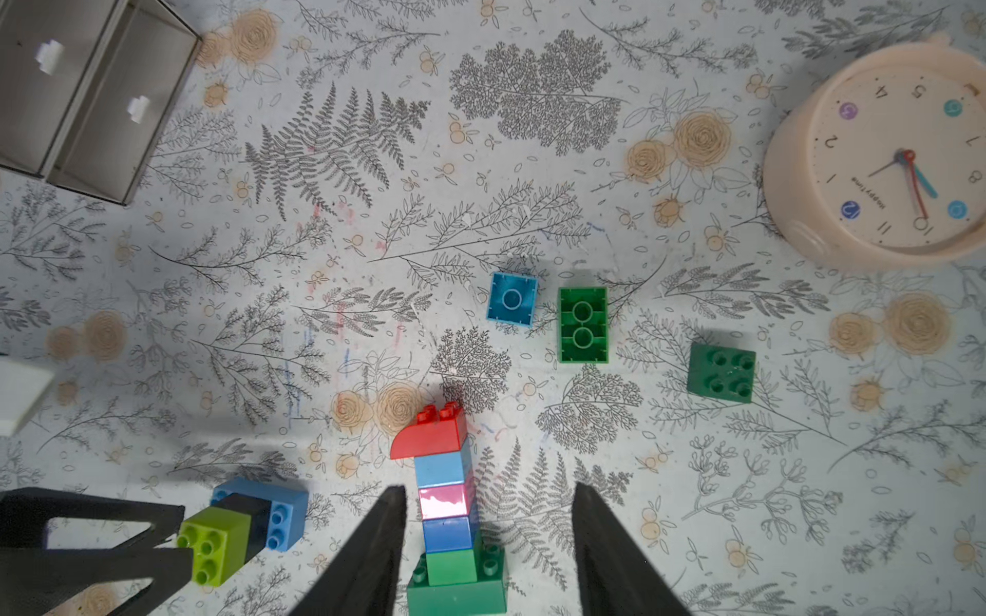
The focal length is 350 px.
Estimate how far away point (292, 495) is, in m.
0.261
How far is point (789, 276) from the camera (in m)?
0.241
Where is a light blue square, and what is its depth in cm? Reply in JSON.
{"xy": [512, 299], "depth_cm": 23.8}
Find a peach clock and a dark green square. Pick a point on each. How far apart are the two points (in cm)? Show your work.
Peach clock: at (887, 155), depth: about 21.1 cm
Dark green square: at (722, 370), depth: about 22.4 cm
Gap in the image plane: about 15.6 cm
Depth gap = 22.4 - 21.1 = 1.3 cm
Straight-line distance = sqrt(gap in the image plane^2 + depth gap^2) = sqrt(15.6^2 + 1.3^2) = 15.7 cm
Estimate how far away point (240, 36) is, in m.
0.291
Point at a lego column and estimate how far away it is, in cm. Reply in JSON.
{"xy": [448, 512], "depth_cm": 22.4}
